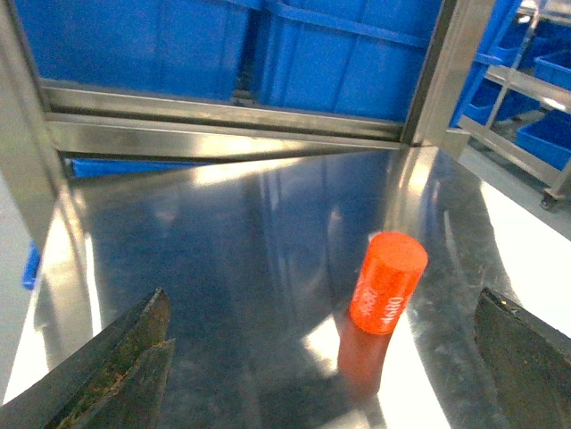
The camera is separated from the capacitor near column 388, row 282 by 28.2 cm.
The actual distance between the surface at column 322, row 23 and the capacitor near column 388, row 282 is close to 44.3 cm.
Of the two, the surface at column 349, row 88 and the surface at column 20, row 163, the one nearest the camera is the surface at column 20, row 163.
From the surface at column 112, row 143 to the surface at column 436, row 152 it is 55.6 cm.
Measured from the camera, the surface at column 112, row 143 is 48.5 cm away.
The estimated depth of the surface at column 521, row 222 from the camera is 52.0 cm.
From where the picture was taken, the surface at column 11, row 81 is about 38.8 cm away.
